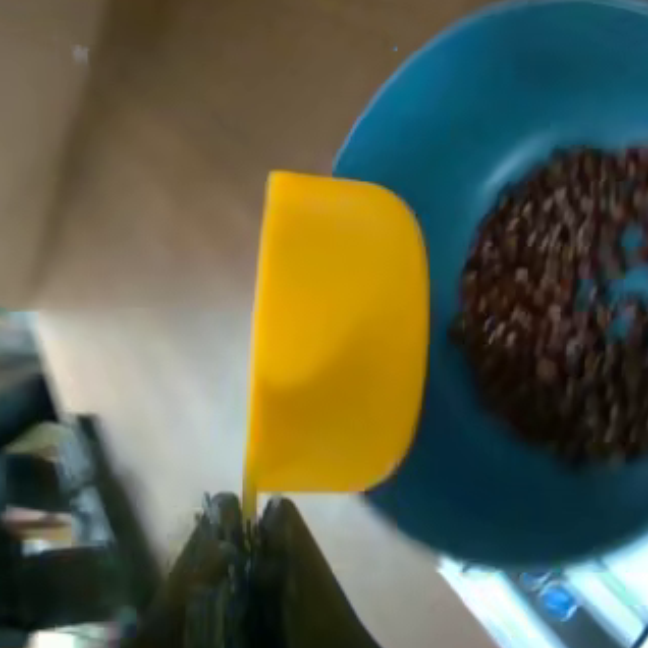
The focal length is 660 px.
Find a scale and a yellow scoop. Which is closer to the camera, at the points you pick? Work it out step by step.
Scale: pixel (622, 604), depth ≈ 22.6 cm
Yellow scoop: pixel (341, 300), depth ≈ 9.6 cm
Depths: 9.6 < 22.6
Closer: yellow scoop
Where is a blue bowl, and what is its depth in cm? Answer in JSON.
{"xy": [573, 66], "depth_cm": 21.2}
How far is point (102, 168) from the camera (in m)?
0.80
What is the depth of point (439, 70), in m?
0.23
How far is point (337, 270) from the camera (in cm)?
9.8
